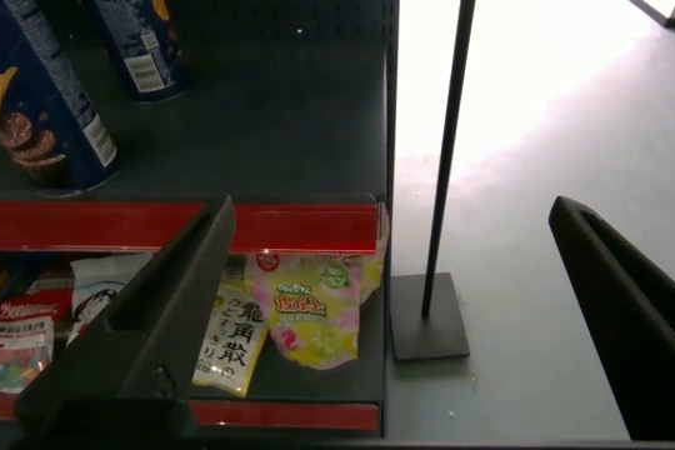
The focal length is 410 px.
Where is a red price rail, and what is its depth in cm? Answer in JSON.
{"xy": [3, 225], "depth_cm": 31.7}
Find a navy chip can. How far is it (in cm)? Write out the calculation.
Position in the image: (133, 20)
Endpoints: (109, 56), (171, 29)
Apparent size = √((171 − 109)² + (56 − 29)²) = 68 px
Physical size ≈ 6.2 cm
Depth = focal length × physical size ÷ apparent size = 410 × 6.2 ÷ 68 = 37.4 cm
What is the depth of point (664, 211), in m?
1.610
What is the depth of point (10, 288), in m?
0.720
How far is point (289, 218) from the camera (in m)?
0.302
